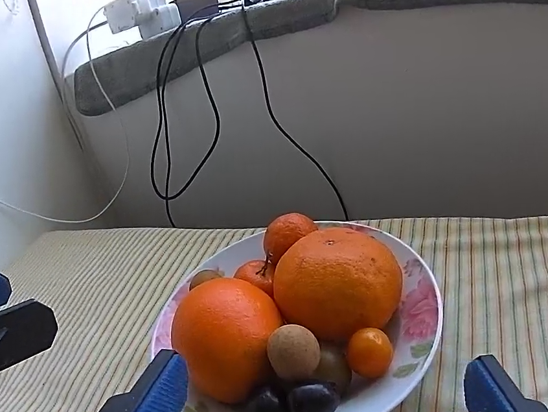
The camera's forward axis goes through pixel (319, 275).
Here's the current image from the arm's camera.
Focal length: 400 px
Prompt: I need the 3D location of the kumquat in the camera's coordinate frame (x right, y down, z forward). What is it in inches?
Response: (0.9, 2.0, 7.5)

